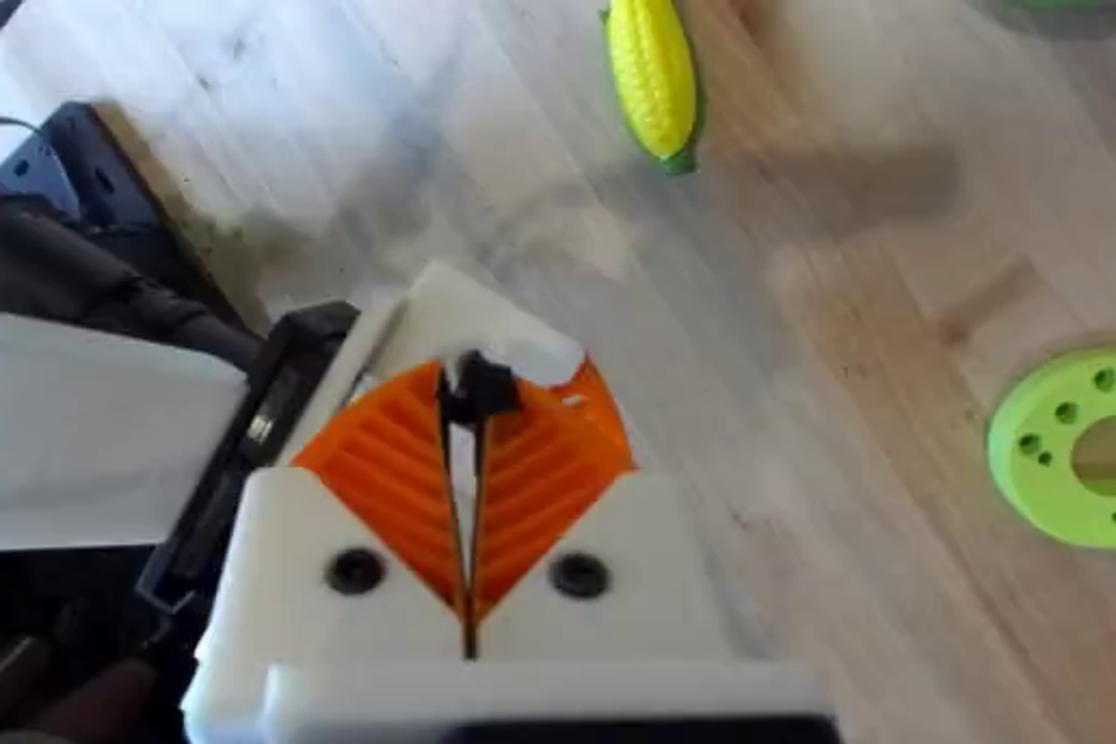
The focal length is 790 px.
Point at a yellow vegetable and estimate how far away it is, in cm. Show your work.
Position in the image: (645, 35)
Edges: (619, 92), (695, 76)
Size in pixels = sqrt((695 - 619)^2 + (92 - 76)^2) = 78 px
Physical size ≈ 3.3 cm
Distance = focal length * physical size / size in pixels = 790 * 3.3 / 78 = 33.4 cm
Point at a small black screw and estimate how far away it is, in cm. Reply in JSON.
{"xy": [357, 565], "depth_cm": 12.7}
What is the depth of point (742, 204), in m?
0.378
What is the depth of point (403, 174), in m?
0.408
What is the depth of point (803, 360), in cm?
38.3
